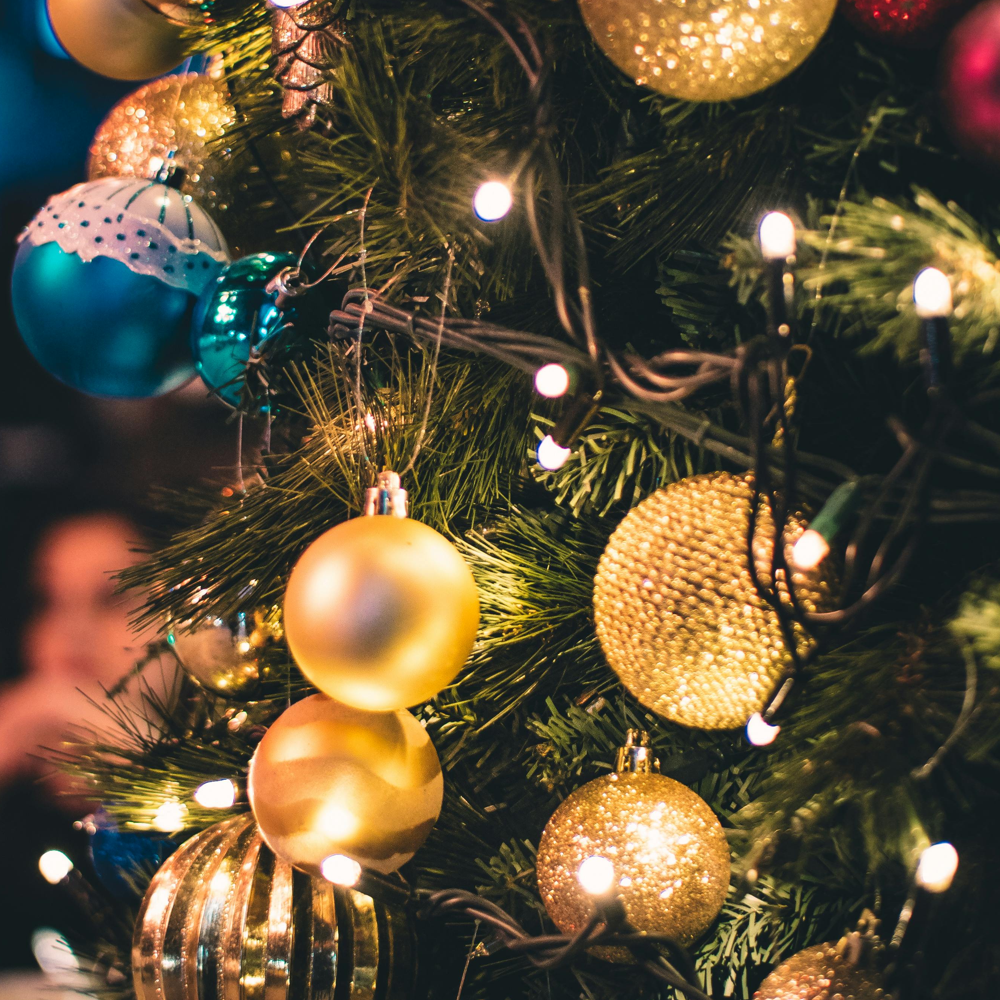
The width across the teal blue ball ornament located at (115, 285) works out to 8cm.
